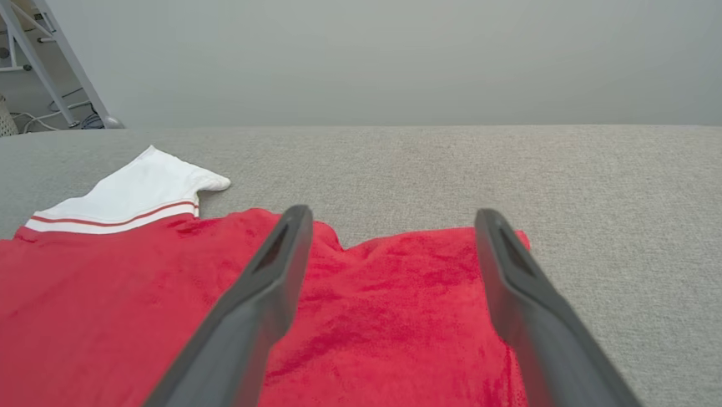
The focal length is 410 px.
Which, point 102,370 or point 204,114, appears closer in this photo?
point 102,370

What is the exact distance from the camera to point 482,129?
0.44m

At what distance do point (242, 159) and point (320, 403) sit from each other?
0.894 ft

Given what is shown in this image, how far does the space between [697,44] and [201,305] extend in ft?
2.17

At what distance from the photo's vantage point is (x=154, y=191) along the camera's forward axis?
382 millimetres

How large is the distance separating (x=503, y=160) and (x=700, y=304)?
182 millimetres

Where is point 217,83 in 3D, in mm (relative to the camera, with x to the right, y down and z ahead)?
(-257, -214, 729)

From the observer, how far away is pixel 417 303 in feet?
0.83

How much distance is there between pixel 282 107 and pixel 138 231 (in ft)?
1.43

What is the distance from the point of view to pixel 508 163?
1.193 feet

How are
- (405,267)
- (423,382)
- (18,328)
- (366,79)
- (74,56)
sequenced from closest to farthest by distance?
(423,382)
(405,267)
(18,328)
(366,79)
(74,56)

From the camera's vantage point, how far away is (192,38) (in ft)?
2.23

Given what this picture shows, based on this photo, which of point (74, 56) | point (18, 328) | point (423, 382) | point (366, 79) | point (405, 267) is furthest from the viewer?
point (74, 56)

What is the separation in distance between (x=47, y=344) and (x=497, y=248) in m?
0.31

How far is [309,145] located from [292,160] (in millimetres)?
34

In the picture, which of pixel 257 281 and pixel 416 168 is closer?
pixel 257 281

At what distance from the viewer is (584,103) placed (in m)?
0.60

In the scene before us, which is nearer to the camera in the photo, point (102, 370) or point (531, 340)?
point (531, 340)

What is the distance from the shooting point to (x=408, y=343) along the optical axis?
23.5 centimetres

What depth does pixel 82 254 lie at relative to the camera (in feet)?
1.09

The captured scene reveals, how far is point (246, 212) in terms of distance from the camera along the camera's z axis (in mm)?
301

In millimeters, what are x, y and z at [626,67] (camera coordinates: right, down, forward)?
(374, -191, 548)

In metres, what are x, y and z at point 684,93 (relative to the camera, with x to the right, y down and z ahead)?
(0.466, -0.158, 0.554)
